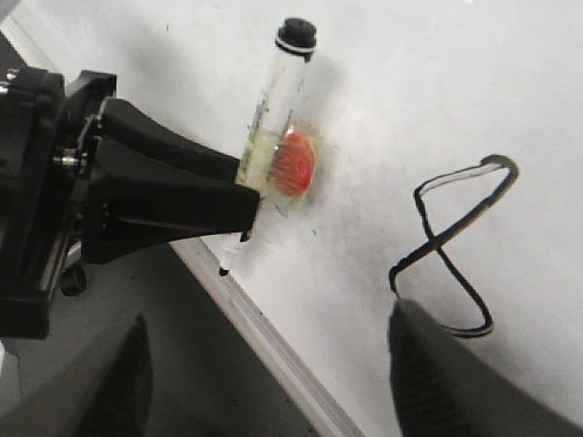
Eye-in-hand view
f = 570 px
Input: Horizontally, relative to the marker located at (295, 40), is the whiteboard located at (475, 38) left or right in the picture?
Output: Right
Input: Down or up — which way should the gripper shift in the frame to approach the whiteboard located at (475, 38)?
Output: Up
